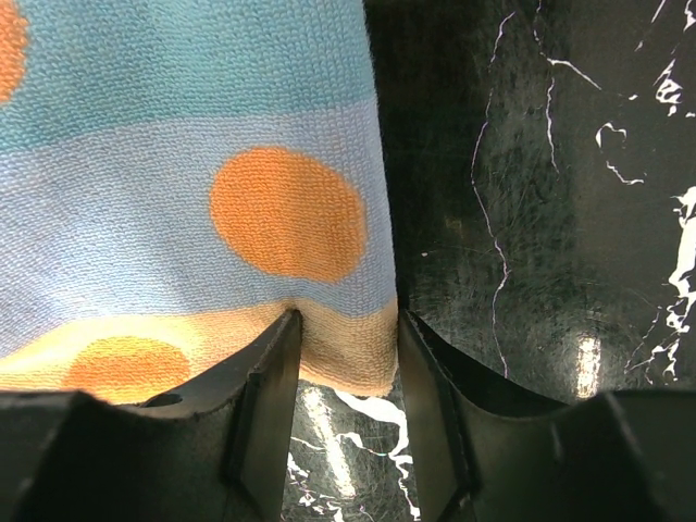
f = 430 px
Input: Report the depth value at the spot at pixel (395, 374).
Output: about 6.5 inches
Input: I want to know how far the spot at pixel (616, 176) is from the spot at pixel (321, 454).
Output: about 6.2 inches
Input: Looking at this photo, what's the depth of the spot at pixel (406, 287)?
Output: about 5.8 inches
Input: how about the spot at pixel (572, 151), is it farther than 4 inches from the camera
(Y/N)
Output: Y
